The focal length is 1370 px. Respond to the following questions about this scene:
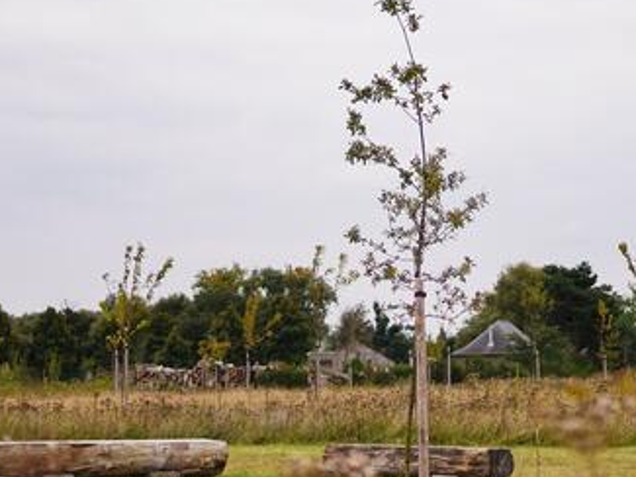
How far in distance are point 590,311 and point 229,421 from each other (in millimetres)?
44852

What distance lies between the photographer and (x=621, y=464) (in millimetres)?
14956

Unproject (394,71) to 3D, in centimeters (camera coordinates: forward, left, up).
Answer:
(1097, -61, 133)

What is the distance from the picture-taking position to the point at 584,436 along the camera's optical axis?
2.53m

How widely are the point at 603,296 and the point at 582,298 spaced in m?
1.09

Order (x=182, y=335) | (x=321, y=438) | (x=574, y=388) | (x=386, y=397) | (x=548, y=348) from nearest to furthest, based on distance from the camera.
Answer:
(x=574, y=388), (x=321, y=438), (x=386, y=397), (x=548, y=348), (x=182, y=335)

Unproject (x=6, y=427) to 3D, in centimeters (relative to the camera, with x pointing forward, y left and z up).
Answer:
(2002, 443, -271)

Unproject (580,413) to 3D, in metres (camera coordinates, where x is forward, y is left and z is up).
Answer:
(2.72, -0.53, -0.35)

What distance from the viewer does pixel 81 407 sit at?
22.2 meters

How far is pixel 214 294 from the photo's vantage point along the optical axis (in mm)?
73633

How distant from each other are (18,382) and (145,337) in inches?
761

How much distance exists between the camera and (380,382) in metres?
39.8

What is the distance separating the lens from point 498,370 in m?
49.8

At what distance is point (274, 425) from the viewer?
20.0 metres

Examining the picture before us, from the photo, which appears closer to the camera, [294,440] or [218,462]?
[218,462]

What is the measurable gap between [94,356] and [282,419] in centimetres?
3686

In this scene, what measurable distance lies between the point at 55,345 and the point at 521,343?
21.5m

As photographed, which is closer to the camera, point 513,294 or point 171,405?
point 171,405

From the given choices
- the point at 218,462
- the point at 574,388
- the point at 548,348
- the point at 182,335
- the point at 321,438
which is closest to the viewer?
the point at 574,388

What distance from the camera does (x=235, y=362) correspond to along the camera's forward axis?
2652 inches

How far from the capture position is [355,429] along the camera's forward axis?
19235 mm

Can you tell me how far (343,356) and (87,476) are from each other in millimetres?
56749

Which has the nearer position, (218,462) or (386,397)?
(218,462)
